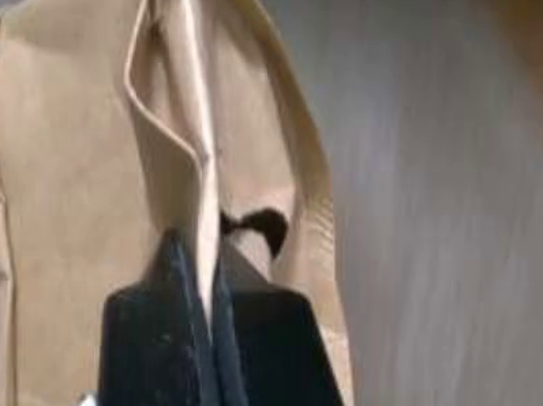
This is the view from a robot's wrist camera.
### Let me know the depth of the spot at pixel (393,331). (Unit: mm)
Approximately 195 mm

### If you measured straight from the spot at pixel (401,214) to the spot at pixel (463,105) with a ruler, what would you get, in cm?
Approximately 4.7 cm

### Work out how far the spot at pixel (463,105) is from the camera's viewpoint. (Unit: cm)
Approximately 24.3 cm

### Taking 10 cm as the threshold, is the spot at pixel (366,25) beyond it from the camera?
Yep

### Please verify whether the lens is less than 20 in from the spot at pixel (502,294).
Yep

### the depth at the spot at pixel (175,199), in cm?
Approximately 14.2 cm

